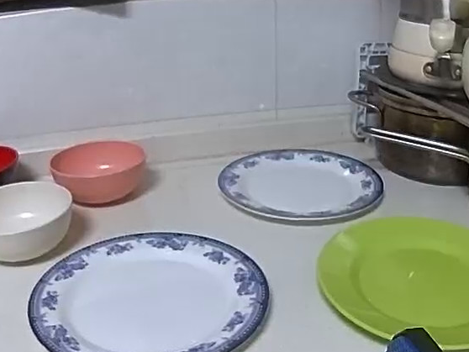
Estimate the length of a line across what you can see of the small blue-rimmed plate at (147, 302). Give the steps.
True span ~ 20.8 cm
Edge pixels: (28, 304), (267, 304)
Span in pixels = 267 - 28 = 239 px
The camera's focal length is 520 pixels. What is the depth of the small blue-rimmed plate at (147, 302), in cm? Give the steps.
Distance = focal length * true span / span in pixels = 520 * 20.8 / 239 = 45.3 cm
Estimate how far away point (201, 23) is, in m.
0.707
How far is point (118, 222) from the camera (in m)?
0.602
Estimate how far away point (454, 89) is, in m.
0.584
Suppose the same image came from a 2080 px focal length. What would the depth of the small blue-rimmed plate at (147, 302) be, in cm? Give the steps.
Distance = focal length * true span / span in pixels = 2080 * 20.8 / 239 = 181.0 cm
